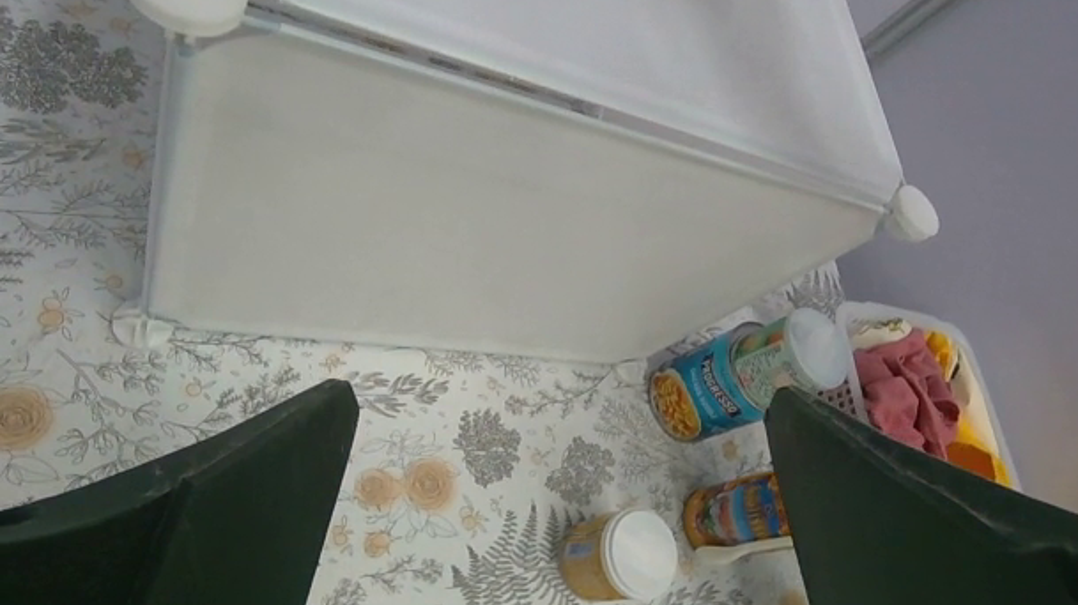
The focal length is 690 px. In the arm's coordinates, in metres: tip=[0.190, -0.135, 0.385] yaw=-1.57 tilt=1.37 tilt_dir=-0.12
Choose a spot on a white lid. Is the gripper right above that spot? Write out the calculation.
White lid: at (639, 545)
Spot straight below the gripper: (250, 564)
Offset right in the picture ≈ 0.253 m
Offset up in the picture ≈ 0.022 m
Picture right, in the arm's axes = (cos(yaw), sin(yaw)) = (cos(-1.57), sin(-1.57)) = (0.001, -1.000)
Picture up, in the arm's axes = (-sin(yaw), cos(yaw)) = (1.000, 0.001)
Move = offset right * picture right + offset up * picture up = 0.253 * (0.001, -1.000) + 0.022 * (1.000, 0.001) = (0.022, -0.253) m
New position = tip + move = (0.190, -0.135) + (0.022, -0.253) = (0.212, -0.388) m
Distance to move = sqrt(0.022^2 + (-0.253)^2) = 0.254 m
Lined up (within 0.02 m)? 0.254 >= 0.02, so no
